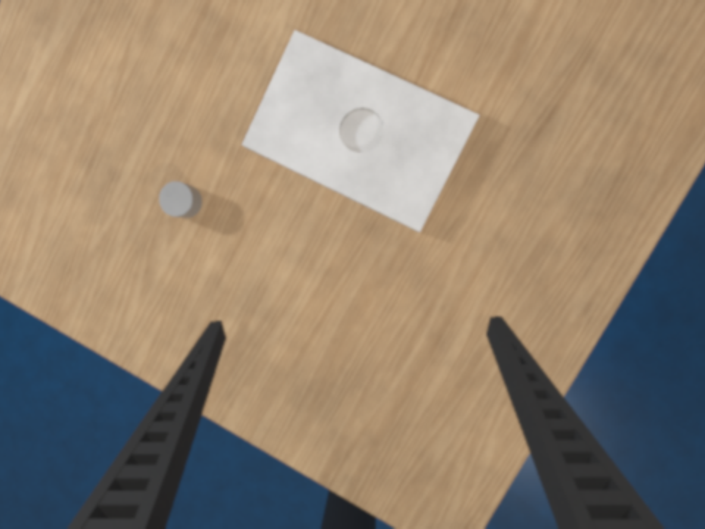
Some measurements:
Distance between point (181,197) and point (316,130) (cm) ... 14
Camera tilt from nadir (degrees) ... 4
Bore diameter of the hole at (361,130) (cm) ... 4
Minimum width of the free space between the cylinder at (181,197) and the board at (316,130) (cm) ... 6
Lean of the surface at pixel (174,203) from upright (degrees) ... 90
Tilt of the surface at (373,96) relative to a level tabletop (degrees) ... 0
